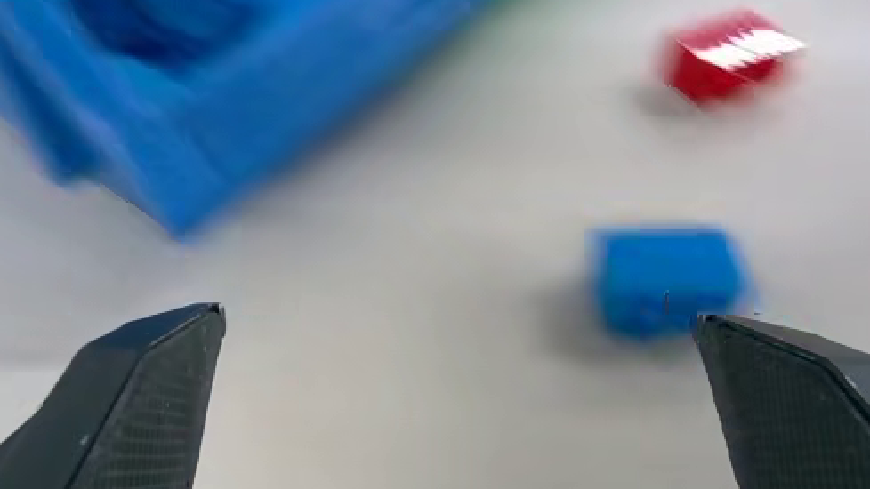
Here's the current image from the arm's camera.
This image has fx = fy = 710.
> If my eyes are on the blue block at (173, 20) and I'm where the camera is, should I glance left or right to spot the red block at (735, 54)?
right
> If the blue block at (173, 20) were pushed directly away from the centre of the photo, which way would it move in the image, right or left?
left
